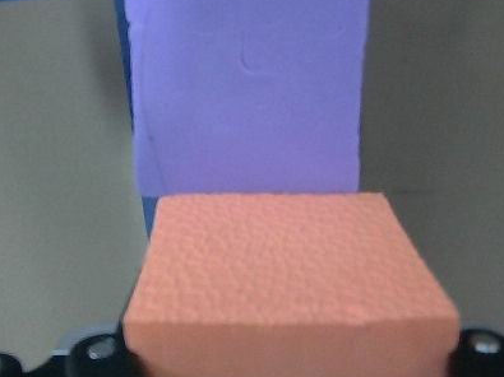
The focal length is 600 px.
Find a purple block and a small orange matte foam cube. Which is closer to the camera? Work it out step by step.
Purple block: pixel (246, 42), depth: about 14.4 cm
Small orange matte foam cube: pixel (290, 322), depth: about 10.5 cm
Depths: 10.5 < 14.4
Answer: small orange matte foam cube
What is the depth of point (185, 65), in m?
0.146
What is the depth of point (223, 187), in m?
0.154
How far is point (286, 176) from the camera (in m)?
0.152
